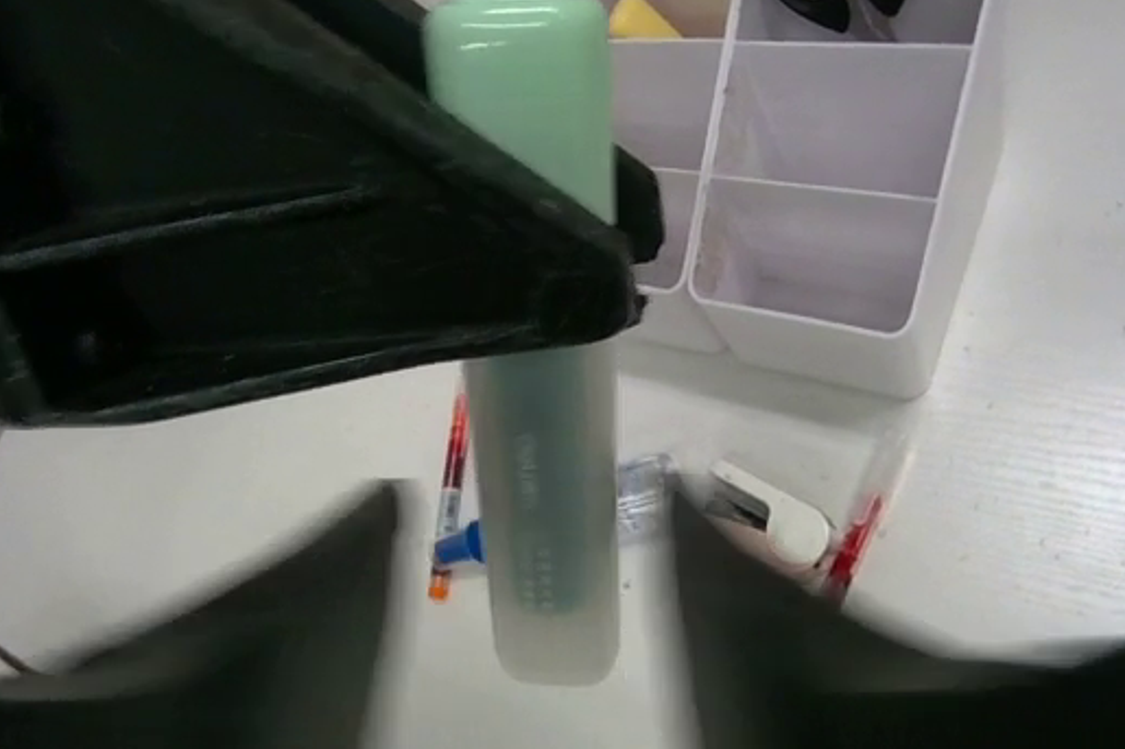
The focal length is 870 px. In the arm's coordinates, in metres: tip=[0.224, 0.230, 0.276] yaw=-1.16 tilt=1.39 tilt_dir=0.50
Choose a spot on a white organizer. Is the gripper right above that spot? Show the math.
White organizer: at (826, 160)
Where the gripper would land: (531, 495)
Error right in the image ≈ 0.045 m
Error up in the image ≈ 0.224 m
Image right, in the arm's axes = (cos(yaw), sin(yaw)) = (cos(-1.16), sin(-1.16)) = (0.399, -0.917)
Image up, in the arm's axes = (-sin(yaw), cos(yaw)) = (0.917, 0.399)
Move = error right × image right + error up × image up = 0.045 × (0.399, -0.917) + 0.224 × (0.917, 0.399) = (0.223, 0.048) m
New position = tip + move = (0.224, 0.230) + (0.223, 0.048) = (0.447, 0.278) m
Distance to move = √(0.223² + 0.048²) = 0.228 m
Lined up (within 0.02 m)? 0.228 ≥ 0.02, so no
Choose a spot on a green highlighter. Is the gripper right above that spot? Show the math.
Green highlighter: at (516, 55)
Where the gripper would land: (531, 495)
Error right in the image ≈ 0.030 m
Error up in the image ≈ 0.032 m
Image right, in the arm's axes = (cos(yaw), sin(yaw)) = (cos(-1.16), sin(-1.16)) = (0.399, -0.917)
Image up, in the arm's axes = (-sin(yaw), cos(yaw)) = (0.917, 0.399)
Move = error right × image right + error up × image up = 0.030 × (0.399, -0.917) + 0.032 × (0.917, 0.399) = (0.041, -0.015) m
New position = tip + move = (0.224, 0.230) + (0.041, -0.015) = (0.265, 0.215) m
Distance to move = √(0.041² + (-0.015)²) = 0.044 m
Lined up (within 0.02 m)? 0.044 ≥ 0.02, so no
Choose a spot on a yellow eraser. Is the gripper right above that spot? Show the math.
Yellow eraser: at (636, 18)
Where the gripper would land: (531, 495)
Error right in the image ≈ -0.017 m (measured in the arm's xy plane; from this camera angle, the point appears right of the landing spot)
Error up in the image ≈ 0.276 m
Image right, in the arm's axes = (cos(yaw), sin(yaw)) = (cos(-1.16), sin(-1.16)) = (0.399, -0.917)
Image up, in the arm's axes = (-sin(yaw), cos(yaw)) = (0.917, 0.399)
Move = error right × image right + error up × image up = -0.017 × (0.399, -0.917) + 0.276 × (0.917, 0.399) = (0.246, 0.126) m
New position = tip + move = (0.224, 0.230) + (0.246, 0.126) = (0.470, 0.356) m
Distance to move = √(0.246² + 0.126²) = 0.276 m
Lined up (within 0.02 m)? 0.276 ≥ 0.02, so no
